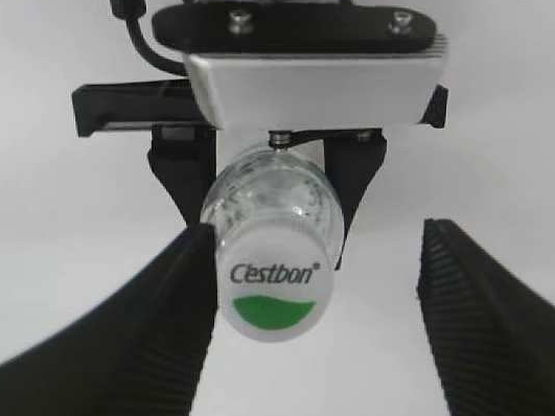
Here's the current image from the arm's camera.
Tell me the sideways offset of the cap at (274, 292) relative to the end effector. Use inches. 0.5 inches left
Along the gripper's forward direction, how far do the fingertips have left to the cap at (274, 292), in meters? Around 0.009 meters
